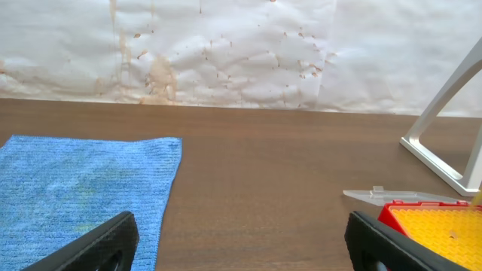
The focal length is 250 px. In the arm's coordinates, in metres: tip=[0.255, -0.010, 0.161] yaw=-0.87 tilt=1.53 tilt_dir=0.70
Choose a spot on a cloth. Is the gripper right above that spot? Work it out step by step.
Cloth: pixel (76, 189)
Spot straight below the gripper: below the picture
Offset right in the picture ≈ -0.216 m
Offset up in the picture ≈ 0.173 m
Picture right, in the arm's axes = (cos(yaw), sin(yaw)) = (cos(-0.87), sin(-0.87)) = (0.645, -0.764)
Picture up, in the arm's axes = (-sin(yaw), cos(yaw)) = (0.764, 0.645)
Move = offset right × picture right + offset up × picture up = -0.216 × (0.645, -0.764) + 0.173 × (0.764, 0.645) = (-0.007, 0.277) m
Goal = tip + move = (0.255, -0.010) + (-0.007, 0.277) = (0.248, 0.267) m
Length of the move = √((-0.007)² + 0.277²) = 0.277 m
Lined up (within 0.02 m)? 0.277 ≥ 0.02, so no
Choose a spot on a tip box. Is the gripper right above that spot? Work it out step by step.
Tip box: pixel (437, 226)
Spot straight below the gripper: below the picture
Offset right in the picture ≈ 0.212 m
Offset up in the picture ≈ 0.121 m
Picture right, in the arm's axes = (cos(yaw), sin(yaw)) = (cos(-0.87), sin(-0.87)) = (0.645, -0.764)
Picture up, in the arm's axes = (-sin(yaw), cos(yaw)) = (0.764, 0.645)
Move = offset right × picture right + offset up × picture up = 0.212 × (0.645, -0.764) + 0.121 × (0.764, 0.645) = (0.229, -0.084) m
Goal = tip + move = (0.255, -0.010) + (0.229, -0.084) = (0.484, -0.094) m
Length of the move = √(0.229² + (-0.084)²) = 0.244 m
Lined up (within 0.02 m)? 0.244 ≥ 0.02, so no
